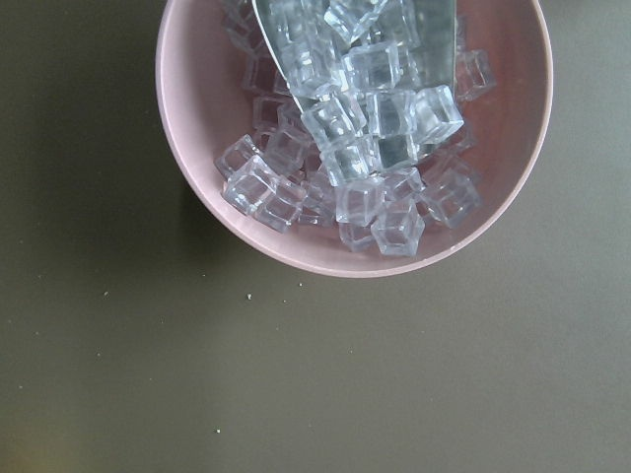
[INFO] pixel (67,213) depth from viewpoint: 31.5cm.
[INFO] the pink ice bowl located at (188,129) camera distance: 24.2cm.
[INFO] camera-nearest of pixel (117,261) and pixel (412,96): Pixel (412,96).
[INFO] distance between the pink ice bowl located at (188,129) and pixel (67,213): 13.4cm.
[INFO] camera-to-pixel (484,52) distance: 27.4cm.
[INFO] distance between pixel (575,372) and pixel (117,261): 35.0cm.
